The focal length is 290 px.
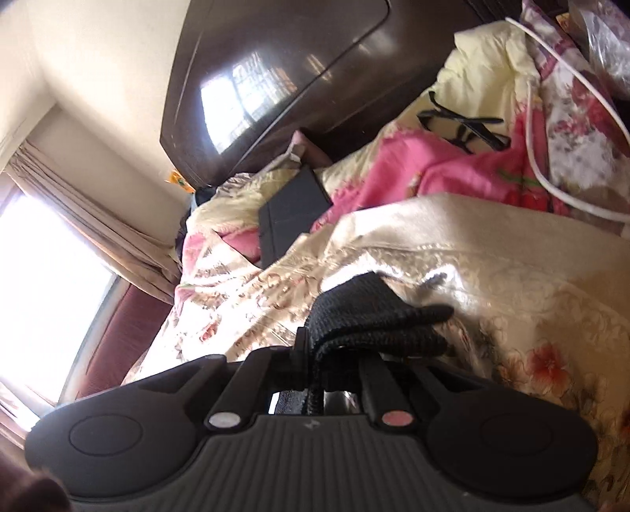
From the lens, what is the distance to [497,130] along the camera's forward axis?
20.3 centimetres

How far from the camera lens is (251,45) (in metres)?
0.507

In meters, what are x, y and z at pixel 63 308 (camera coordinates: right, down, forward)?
(-2.131, 0.366, 1.841)

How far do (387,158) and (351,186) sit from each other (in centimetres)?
12.6

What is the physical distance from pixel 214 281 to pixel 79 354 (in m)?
2.163

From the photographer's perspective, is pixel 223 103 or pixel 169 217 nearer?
pixel 223 103

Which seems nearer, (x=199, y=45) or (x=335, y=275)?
(x=335, y=275)

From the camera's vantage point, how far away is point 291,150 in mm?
667

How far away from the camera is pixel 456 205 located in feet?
0.608

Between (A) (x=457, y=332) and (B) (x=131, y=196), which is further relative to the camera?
(B) (x=131, y=196)

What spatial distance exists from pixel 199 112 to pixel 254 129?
0.271 meters

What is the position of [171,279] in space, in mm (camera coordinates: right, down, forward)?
(-1087, 101, 2109)

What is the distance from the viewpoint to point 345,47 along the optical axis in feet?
1.350

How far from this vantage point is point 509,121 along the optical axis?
19.5 centimetres

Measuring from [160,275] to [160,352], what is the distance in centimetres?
133.8

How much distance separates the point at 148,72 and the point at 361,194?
122.5 cm

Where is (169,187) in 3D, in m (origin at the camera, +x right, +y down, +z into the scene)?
(-1.116, -0.619, 2.064)

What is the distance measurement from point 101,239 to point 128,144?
74.8 centimetres

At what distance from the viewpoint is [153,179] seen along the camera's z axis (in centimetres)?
208.2

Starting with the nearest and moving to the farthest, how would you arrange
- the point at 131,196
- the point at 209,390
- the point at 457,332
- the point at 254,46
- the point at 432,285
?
the point at 209,390
the point at 457,332
the point at 432,285
the point at 254,46
the point at 131,196

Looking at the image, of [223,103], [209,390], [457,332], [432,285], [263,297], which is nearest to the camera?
[209,390]

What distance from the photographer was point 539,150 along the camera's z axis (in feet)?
0.519

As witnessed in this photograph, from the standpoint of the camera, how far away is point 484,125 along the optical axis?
0.201 m
